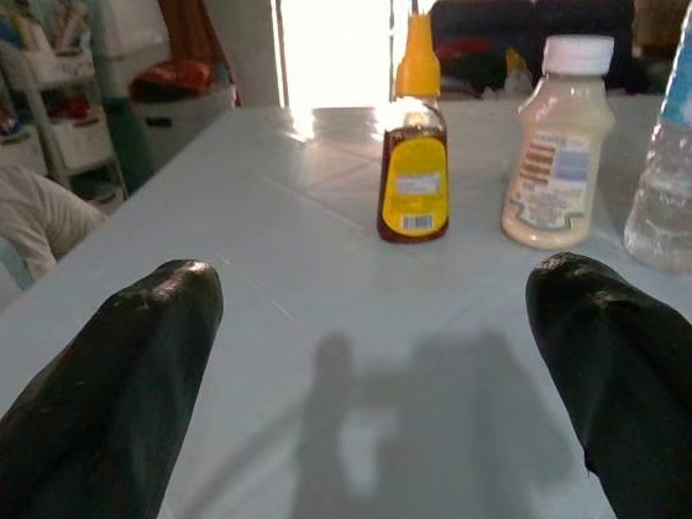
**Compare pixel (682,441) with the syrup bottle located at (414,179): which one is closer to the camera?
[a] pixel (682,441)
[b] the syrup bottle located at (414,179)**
a

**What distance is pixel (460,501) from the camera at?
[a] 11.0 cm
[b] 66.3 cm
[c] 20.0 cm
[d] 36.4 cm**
c

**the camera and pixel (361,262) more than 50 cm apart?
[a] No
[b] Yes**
a

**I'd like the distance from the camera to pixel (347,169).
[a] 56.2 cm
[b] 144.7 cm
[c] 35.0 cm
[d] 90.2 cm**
a

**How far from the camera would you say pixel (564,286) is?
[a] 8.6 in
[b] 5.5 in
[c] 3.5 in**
c

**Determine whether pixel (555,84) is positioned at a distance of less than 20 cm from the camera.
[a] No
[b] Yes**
a

